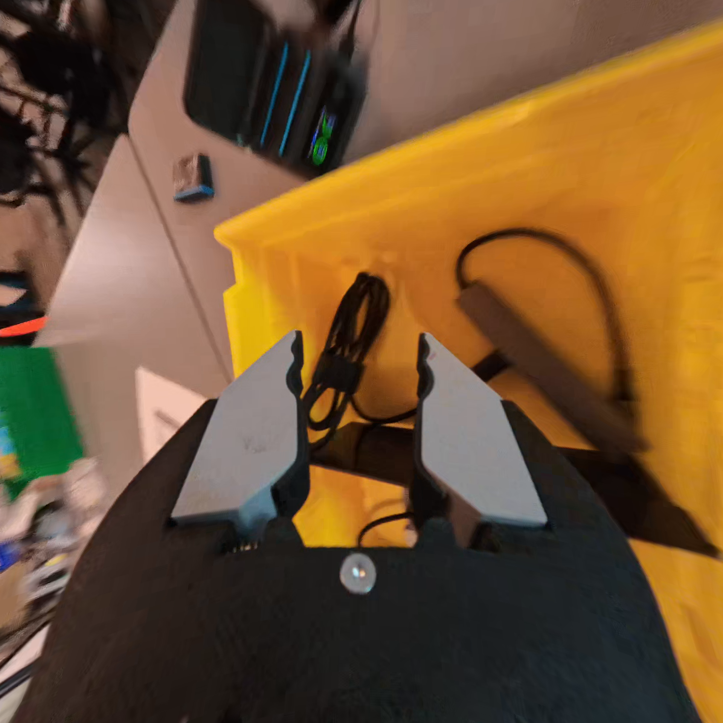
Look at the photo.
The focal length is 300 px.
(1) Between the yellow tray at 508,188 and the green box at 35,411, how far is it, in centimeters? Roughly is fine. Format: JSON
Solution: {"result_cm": 92}
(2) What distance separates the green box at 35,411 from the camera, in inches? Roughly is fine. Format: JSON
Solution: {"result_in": 25}
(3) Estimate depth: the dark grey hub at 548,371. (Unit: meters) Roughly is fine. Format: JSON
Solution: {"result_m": 0.16}
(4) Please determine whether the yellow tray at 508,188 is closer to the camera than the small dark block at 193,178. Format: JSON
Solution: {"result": true}
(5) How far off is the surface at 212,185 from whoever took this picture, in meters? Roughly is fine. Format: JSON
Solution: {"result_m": 0.32}
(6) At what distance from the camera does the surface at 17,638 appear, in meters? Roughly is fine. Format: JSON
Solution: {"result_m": 2.39}
